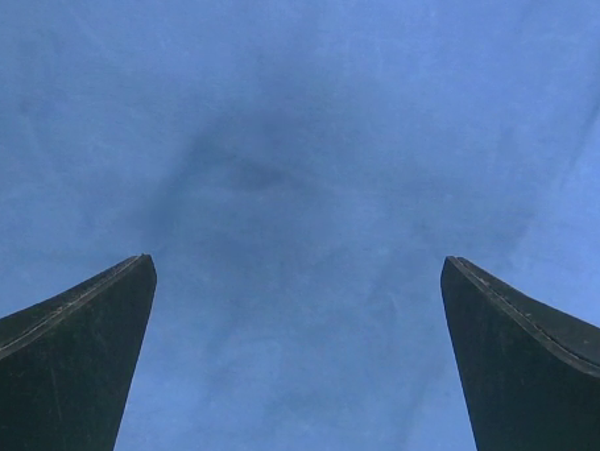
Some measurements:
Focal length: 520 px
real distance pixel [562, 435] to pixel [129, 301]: 10.1 centimeters
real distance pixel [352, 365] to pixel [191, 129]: 12.5 centimeters
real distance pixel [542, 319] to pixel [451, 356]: 15.1 centimeters
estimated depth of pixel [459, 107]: 20.5 centimeters
